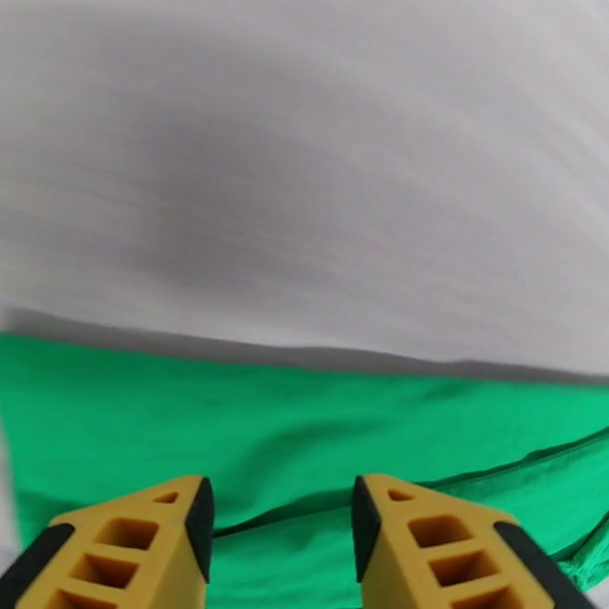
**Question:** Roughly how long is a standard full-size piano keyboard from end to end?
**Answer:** About 1.2 metres

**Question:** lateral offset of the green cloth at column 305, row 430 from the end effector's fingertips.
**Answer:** That's 1.2 centimetres right.

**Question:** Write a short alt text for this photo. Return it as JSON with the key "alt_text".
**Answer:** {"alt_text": "Two yellow and black gripper fingers over a creased green cloth, with a pale grey surface filling the upper part of the view."}

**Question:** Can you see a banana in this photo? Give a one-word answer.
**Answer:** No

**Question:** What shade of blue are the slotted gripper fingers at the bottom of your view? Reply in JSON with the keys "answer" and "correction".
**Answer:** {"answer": null, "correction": "The gripper fingers are not blue; they are yellow with black tips."}

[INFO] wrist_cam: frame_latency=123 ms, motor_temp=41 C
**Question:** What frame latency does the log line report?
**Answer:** The log line reports a frame latency of 123 ms.

